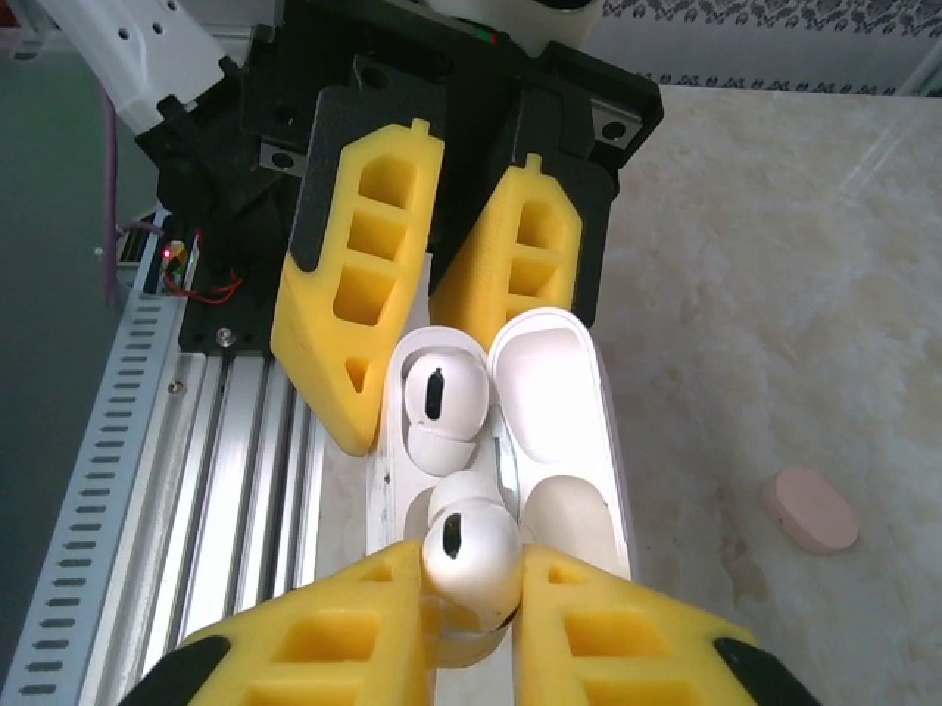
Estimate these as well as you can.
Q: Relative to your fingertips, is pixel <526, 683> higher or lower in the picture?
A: lower
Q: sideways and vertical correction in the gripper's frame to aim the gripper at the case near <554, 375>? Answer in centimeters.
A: 1.4 centimeters to the right, 2.5 centimeters up
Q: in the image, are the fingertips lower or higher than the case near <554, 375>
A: lower
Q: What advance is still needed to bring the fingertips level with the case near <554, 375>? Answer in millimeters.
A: 23 millimeters
